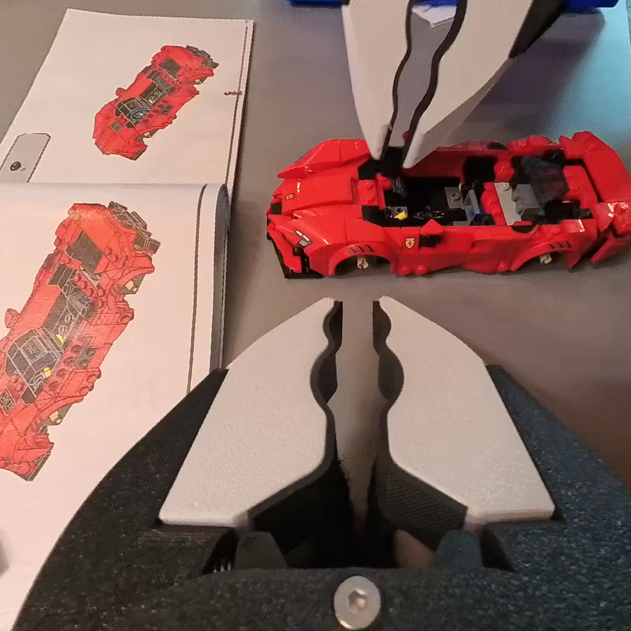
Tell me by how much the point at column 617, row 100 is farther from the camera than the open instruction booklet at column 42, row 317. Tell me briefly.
Estimated 80 mm.

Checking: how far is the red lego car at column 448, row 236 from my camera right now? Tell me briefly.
167 mm, roughly.

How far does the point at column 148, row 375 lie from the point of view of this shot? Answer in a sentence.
That's 163 mm.

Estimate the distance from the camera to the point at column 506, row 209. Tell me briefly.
Looks like 189 mm.

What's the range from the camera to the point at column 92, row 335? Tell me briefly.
Somewhere near 169 mm.

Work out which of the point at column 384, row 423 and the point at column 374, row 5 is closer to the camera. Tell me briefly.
The point at column 384, row 423, it seems.

